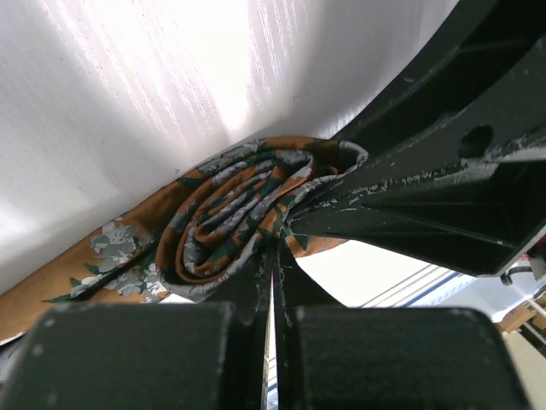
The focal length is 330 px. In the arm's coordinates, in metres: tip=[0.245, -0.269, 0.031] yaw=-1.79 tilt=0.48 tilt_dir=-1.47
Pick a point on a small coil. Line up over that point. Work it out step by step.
Small coil: pixel (243, 209)
Where the gripper would land: (251, 212)
Offset right in the image ≈ -0.012 m
Offset up in the image ≈ 0.028 m
Image right, in the arm's axes = (cos(yaw), sin(yaw)) = (cos(-1.79), sin(-1.79)) = (-0.217, -0.976)
Image up, in the arm's axes = (-sin(yaw), cos(yaw)) = (0.976, -0.217)
Move = offset right × image right + offset up × image up = -0.012 × (-0.217, -0.976) + 0.028 × (0.976, -0.217) = (0.030, 0.006) m
New position = tip + move = (0.245, -0.269) + (0.030, 0.006) = (0.275, -0.263) m
Length of the move = √(0.030² + 0.006²) = 0.031 m
Lined up to begin with (within 0.02 m)? 0.031 ≥ 0.02, so no
